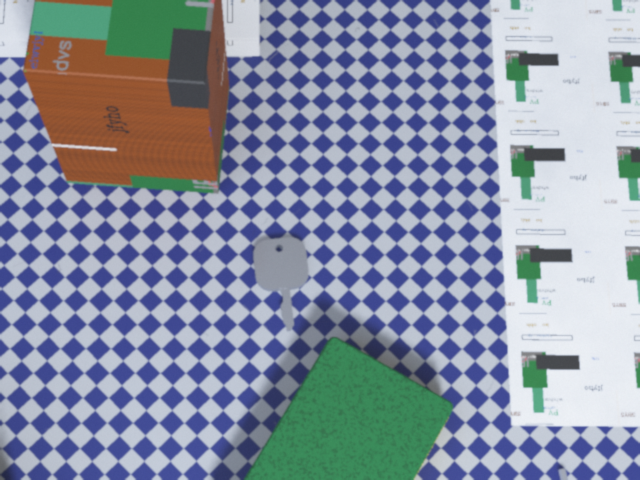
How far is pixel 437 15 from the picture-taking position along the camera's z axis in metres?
0.738

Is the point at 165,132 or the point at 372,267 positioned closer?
the point at 165,132

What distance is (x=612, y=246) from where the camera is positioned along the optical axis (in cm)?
69.1

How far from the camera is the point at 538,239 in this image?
27.22 inches

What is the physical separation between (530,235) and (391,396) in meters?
0.125

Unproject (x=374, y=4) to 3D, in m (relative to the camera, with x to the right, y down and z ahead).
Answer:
(0.031, -0.133, 0.739)

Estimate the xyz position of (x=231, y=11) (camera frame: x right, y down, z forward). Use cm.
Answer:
(-4.8, -12.4, 71.4)

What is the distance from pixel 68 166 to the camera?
2.212ft

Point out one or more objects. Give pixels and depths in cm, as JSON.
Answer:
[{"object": "key", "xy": [281, 270], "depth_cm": 67.8}]

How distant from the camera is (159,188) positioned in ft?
2.276

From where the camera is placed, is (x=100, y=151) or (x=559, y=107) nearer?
(x=100, y=151)

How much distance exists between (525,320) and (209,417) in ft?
0.555

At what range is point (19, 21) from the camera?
2.323 ft

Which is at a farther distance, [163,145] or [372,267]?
[372,267]

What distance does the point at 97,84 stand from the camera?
0.585 metres

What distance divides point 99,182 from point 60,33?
0.407ft

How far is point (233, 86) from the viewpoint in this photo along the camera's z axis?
28.29 inches

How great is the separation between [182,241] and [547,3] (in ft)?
0.814
